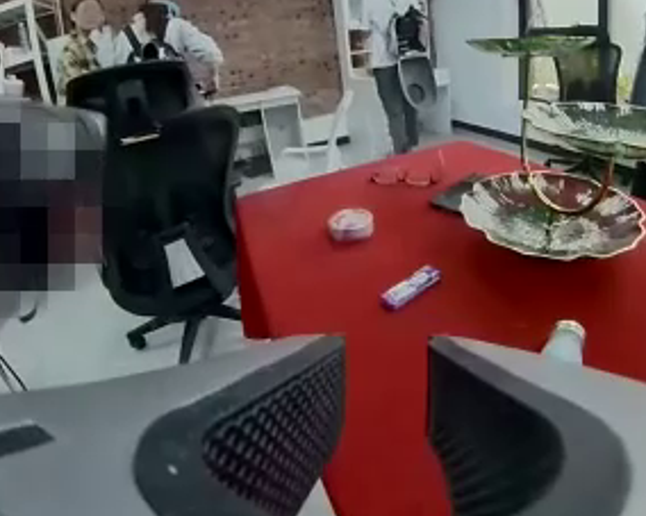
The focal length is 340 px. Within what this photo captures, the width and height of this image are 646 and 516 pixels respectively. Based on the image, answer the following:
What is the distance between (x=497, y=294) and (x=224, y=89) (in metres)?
3.503

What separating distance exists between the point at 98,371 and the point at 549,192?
1806 millimetres

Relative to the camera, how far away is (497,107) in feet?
9.929

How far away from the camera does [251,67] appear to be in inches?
123.32

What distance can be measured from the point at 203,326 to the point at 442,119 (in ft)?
10.470

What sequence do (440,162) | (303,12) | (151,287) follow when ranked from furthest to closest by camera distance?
(303,12) → (151,287) → (440,162)

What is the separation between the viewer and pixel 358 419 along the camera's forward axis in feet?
0.946

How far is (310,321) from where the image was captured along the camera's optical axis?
395 millimetres

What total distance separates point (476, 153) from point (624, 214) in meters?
0.445

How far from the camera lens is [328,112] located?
11.913 feet

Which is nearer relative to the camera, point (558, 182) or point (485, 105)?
point (558, 182)

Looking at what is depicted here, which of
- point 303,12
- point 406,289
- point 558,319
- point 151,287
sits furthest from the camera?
point 303,12

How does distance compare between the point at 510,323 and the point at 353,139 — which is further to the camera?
the point at 353,139

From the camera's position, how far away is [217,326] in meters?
1.618

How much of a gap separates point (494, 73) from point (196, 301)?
3375 millimetres

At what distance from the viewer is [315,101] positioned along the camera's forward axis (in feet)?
11.537

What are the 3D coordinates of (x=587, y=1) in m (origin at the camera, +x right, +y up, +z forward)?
(2.212, 2.069, 1.804)

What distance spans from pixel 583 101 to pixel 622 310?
8.273 feet

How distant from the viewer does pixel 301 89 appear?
3.404 meters

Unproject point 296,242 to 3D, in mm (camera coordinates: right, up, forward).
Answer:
(-41, 24, 547)

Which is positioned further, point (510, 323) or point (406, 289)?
point (406, 289)

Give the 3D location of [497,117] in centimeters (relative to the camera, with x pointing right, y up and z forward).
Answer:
(181.7, 142.7, 307.5)

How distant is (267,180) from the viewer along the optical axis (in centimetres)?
323.2
